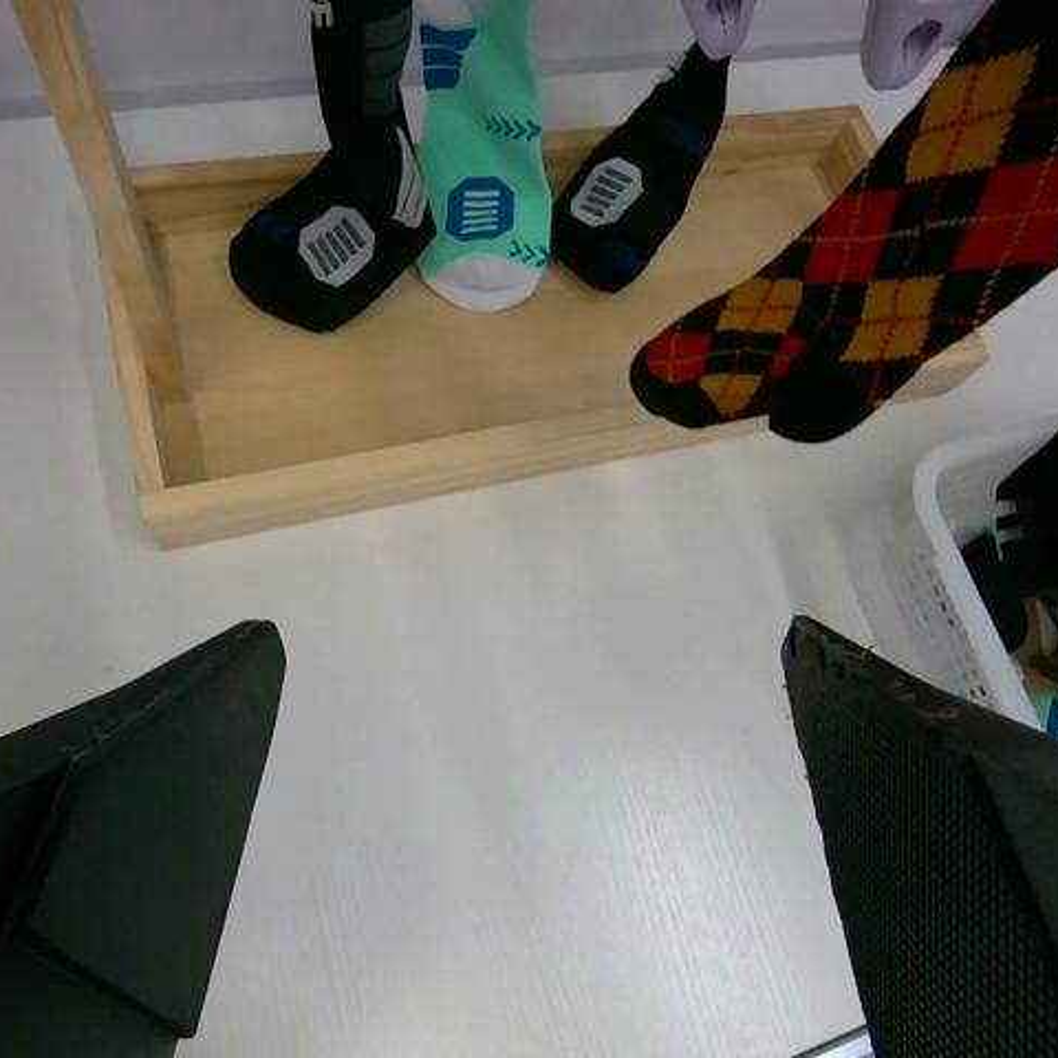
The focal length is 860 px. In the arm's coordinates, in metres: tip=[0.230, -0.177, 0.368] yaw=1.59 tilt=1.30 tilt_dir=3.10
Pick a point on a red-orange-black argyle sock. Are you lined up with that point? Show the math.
Red-orange-black argyle sock: at (1023, 153)
Spot straight below the gripper: (400, 829)
Error right in the picture ≈ 0.161 m
Error up in the picture ≈ 0.172 m
Picture right, in the arm's axes = (cos(yaw), sin(yaw)) = (cos(1.59), sin(1.59)) = (-0.019, 1.000)
Picture up, in the arm's axes = (-sin(yaw), cos(yaw)) = (-1.000, -0.019)
Move = error right * picture right + error up * picture up = 0.161 * (-0.019, 1.000) + 0.172 * (-1.000, -0.019) = (-0.175, 0.158) m
Target = tip + move = (0.230, -0.177) + (-0.175, 0.158) = (0.055, -0.019) m
Distance to move = sqrt((-0.175)^2 + 0.158^2) = 0.236 m
Lined up (within 0.02 m)? 0.236 >= 0.02, so no
